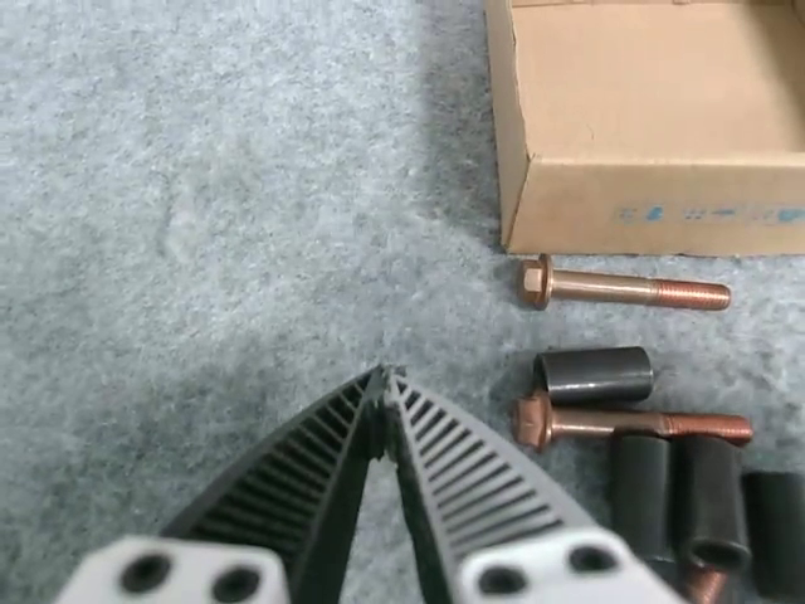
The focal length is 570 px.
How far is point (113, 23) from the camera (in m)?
0.281
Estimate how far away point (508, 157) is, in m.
0.207
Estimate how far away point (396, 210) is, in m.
0.225
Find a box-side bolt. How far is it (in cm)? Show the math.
Location: (623, 287)
Edge pixels: (521, 281), (718, 283)
Apparent size = √((718 - 521)² + (283 - 281)²) = 197 px
True size ≈ 7.1 cm
Distance = focal length · true size / apparent size = 570 · 7.1 / 197 = 20.5 cm
